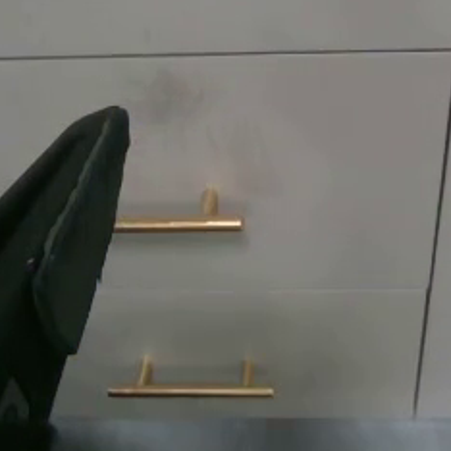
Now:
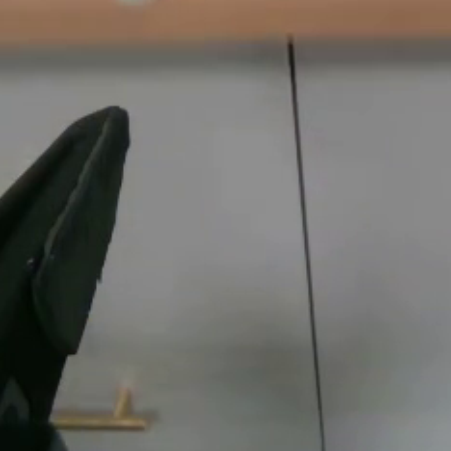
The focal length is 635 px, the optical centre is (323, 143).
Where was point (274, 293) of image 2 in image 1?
[421, 31]
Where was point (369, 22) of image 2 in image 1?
out of view
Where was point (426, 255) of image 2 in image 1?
out of view
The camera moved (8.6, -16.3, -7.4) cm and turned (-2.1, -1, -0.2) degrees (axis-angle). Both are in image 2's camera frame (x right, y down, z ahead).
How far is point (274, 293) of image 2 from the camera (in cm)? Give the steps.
Match in image 1: (421, 31)
Lens distortion: small
With the camera's turn undone = (421, 31) rotated by (2.1, 1, 0.2) degrees = (434, 7)
Shift in y = 7 - 293 = -286 px
Pixels from centre = 7 - 143 = -136 px
Depth = (focal length × move down - pixels from centre × move ahead) / shift = (635 × (-16.3) - (-136) × (-7.4)) / (-286) = (-10350.5 - 1006.4) / (-286) = -11356.9 / (-286) = 39.7 cm
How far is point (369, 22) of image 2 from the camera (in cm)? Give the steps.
Match in image 1: out of view, so can't triangulate
Estimated depth ≈ 24.3 cm
